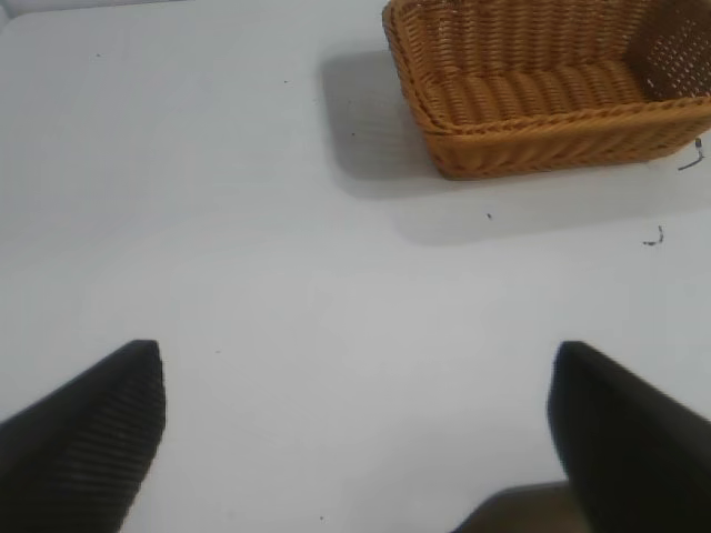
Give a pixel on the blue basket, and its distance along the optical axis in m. I'd need a view that shows the blue basket, and this one doesn't.
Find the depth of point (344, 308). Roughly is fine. Relative to the camera, point (344, 308) sits at a depth of 0.38 m.
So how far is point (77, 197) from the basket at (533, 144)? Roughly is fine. The vector from point (77, 197) to the basket at (533, 144) has a length of 0.34 m.
